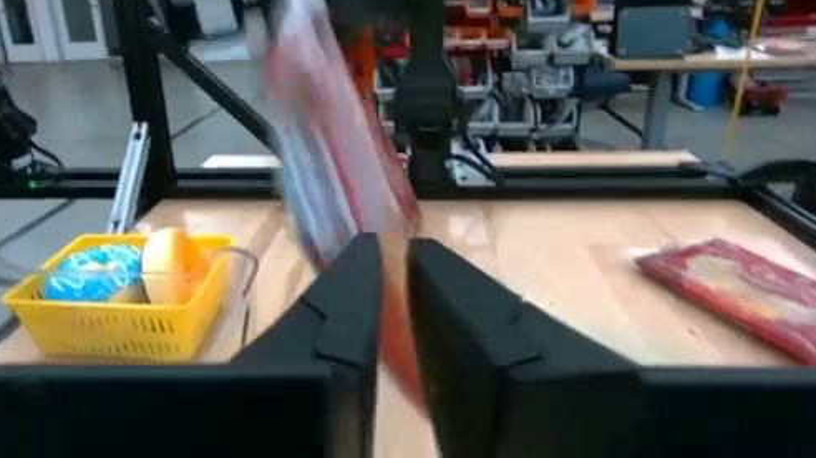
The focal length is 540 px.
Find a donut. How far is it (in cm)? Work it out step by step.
Pixel: (95, 276)
Opposite edges: (52, 272), (140, 272)
Size in pixels = 140 - 52 = 88 px
True size ≈ 7.1 cm
Depth = focal length * true size / size in pixels = 540 * 7.1 / 88 = 43.6 cm
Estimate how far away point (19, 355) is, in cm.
42.3
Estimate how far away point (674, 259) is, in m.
0.48
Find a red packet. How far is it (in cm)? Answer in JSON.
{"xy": [795, 311], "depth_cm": 39.9}
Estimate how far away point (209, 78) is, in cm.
65.8
